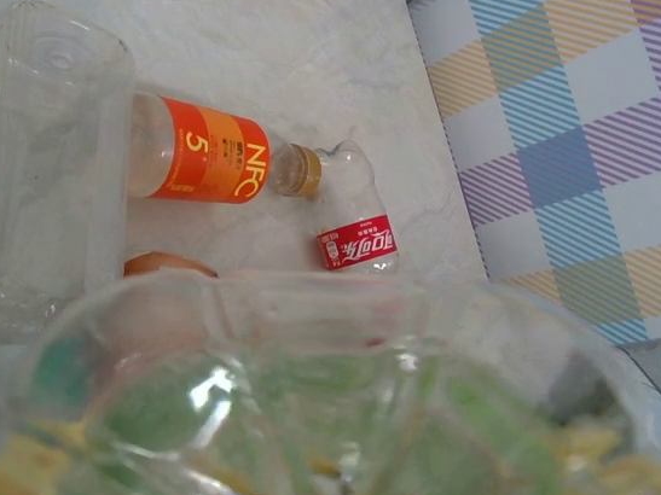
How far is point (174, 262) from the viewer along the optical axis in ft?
0.889

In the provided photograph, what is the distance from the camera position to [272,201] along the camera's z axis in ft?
1.263

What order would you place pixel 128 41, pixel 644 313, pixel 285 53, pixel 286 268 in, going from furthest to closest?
pixel 644 313 → pixel 285 53 → pixel 286 268 → pixel 128 41

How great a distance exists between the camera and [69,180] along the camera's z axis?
0.666 feet

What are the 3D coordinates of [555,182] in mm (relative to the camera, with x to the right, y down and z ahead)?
(309, -89, 667)

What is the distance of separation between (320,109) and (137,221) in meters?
0.247

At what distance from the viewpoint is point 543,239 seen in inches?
26.88

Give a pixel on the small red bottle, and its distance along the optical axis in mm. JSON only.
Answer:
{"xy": [355, 243], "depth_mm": 373}

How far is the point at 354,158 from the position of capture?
393 mm

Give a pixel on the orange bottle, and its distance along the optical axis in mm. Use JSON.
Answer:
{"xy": [202, 152], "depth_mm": 265}

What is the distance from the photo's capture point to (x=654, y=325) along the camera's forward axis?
61.3 centimetres

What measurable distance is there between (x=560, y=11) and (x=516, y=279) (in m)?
0.366

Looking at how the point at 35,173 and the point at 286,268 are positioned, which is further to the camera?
the point at 286,268

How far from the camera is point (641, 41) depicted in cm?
59.7

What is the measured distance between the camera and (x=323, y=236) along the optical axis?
0.387 m

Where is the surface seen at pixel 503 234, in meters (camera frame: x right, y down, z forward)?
(0.256, -0.018, 0.715)

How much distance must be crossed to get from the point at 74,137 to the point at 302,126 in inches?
10.18

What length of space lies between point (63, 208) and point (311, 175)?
0.200 metres

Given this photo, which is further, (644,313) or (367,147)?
(644,313)
